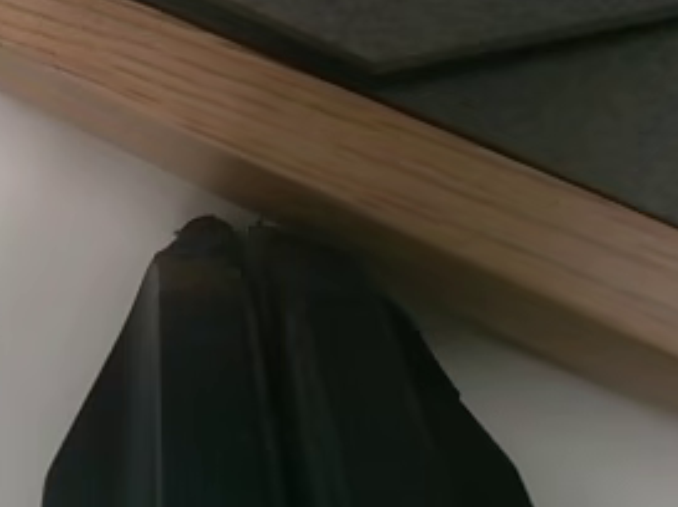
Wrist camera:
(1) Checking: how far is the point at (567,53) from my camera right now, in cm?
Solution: 7.9 cm
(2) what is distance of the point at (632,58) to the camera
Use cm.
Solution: 7.9 cm
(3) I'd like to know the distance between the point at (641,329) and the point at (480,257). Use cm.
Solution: 1.2 cm
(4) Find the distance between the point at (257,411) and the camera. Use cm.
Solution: 6.4 cm
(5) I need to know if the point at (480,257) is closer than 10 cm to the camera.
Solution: Yes
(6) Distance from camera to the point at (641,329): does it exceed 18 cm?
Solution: No
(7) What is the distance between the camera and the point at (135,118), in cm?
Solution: 8.2 cm
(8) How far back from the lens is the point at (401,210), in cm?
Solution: 7.8 cm
